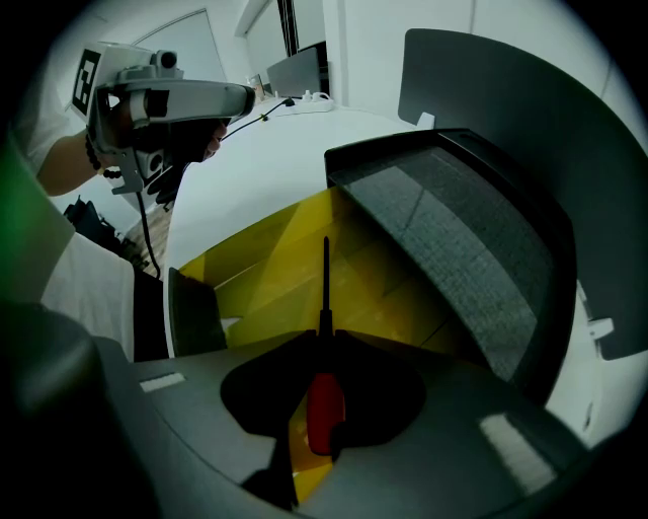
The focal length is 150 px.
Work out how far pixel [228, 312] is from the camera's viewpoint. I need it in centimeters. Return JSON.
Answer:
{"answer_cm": 12.7}
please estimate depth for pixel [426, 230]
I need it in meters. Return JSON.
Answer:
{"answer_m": 0.082}
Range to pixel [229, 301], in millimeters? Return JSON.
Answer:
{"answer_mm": 132}
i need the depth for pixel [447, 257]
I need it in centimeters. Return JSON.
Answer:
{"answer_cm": 7.2}
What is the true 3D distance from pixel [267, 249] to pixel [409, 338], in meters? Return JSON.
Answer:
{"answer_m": 0.146}
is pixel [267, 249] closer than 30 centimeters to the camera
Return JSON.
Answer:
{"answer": true}
